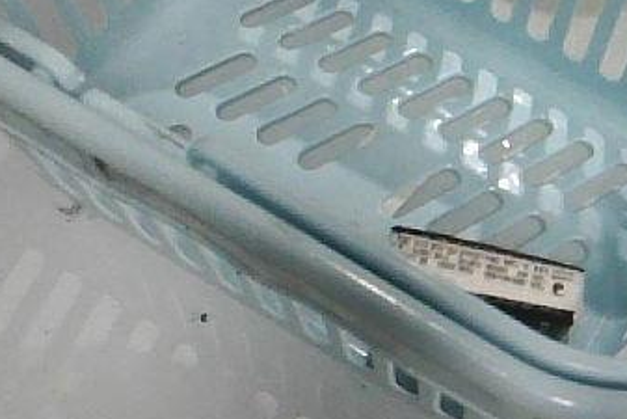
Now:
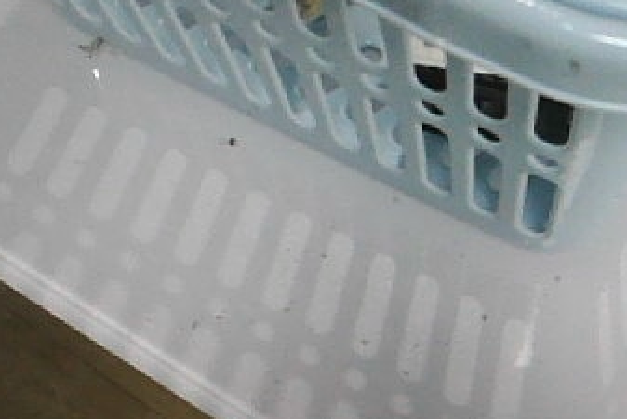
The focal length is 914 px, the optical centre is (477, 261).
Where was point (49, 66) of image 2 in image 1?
[27, 226]
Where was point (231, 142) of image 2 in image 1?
[203, 318]
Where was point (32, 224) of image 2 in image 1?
out of view
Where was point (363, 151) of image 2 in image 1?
[334, 349]
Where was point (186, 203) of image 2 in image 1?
[153, 380]
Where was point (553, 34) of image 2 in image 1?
[517, 394]
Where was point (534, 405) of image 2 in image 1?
out of view
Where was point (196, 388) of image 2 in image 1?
out of view
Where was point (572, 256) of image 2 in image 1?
out of view
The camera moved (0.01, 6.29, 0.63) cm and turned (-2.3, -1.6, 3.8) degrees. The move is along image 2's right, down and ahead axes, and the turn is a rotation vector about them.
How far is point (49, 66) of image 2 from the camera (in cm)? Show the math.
In image 1: (27, 226)
Lens distortion: small
Without the rotation = (27, 226) rotated by (2.3, 1.6, -3.8) degrees = (55, 219)
Disparity in y = 219 - 66 = 153 px
Pixels from centre = 219 - 261 = -42 px
Depth = (focal length · move down - pixels from centre · move ahead) / disparity = (914 · 6.29 - (-42) · 0.63) / 153 = (5749.06 - (-26.46)) / 153 = 5775.52 / 153 = 37.7 cm
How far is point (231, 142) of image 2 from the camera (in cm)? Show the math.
In image 1: (203, 318)
Lens distortion: small
Without the rotation = (203, 318) rotated by (2.3, 1.6, -3.8) degrees = (234, 298)
Disparity in y = 298 - 142 = 156 px
Pixels from centre = 298 - 261 = 37 px
Depth = (focal length · move down - pixels from centre · move ahead) / disparity = (914 · 6.29 - 37 · 0.63) / 156 = (5749.06 - 23.31) / 156 = 5725.75 / 156 = 36.7 cm
